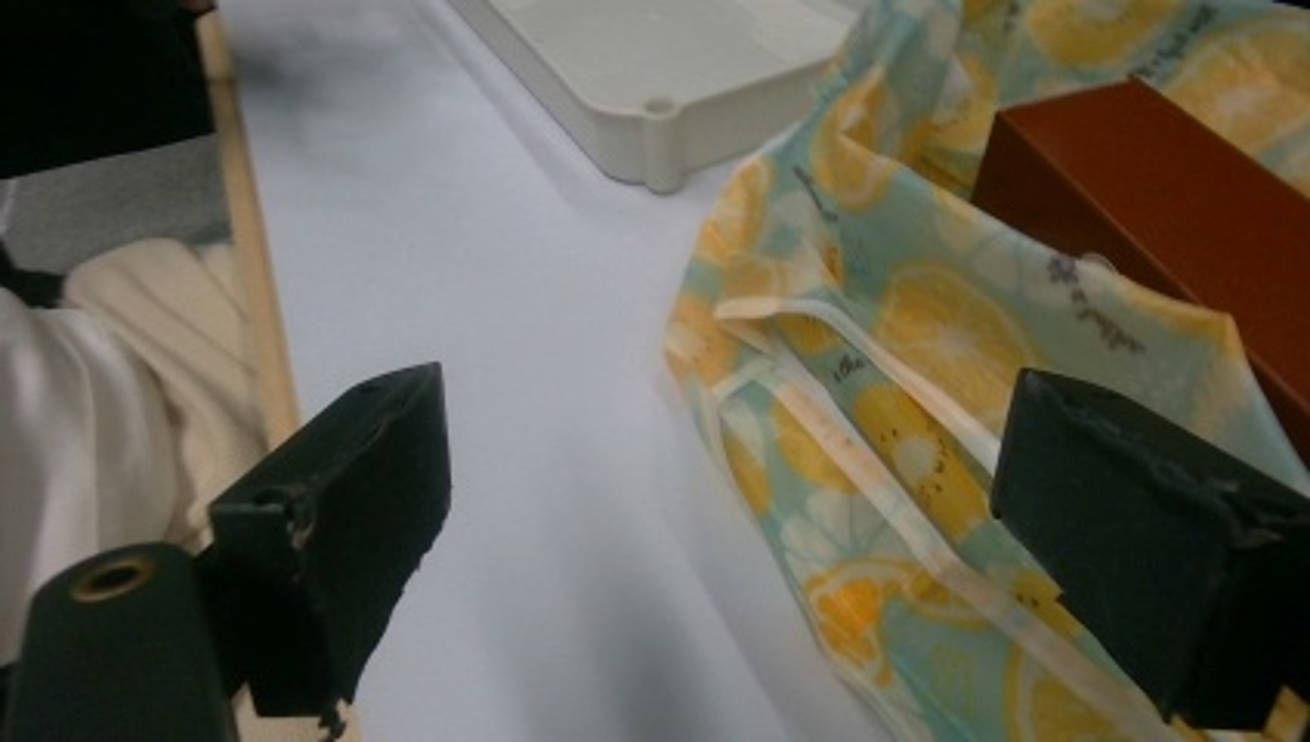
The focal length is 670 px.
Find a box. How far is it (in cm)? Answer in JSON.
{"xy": [1175, 217], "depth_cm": 17.6}
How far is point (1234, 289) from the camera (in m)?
0.159
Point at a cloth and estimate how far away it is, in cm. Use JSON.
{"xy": [863, 384], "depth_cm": 18.9}
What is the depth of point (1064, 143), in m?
0.202
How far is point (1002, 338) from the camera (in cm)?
16.8
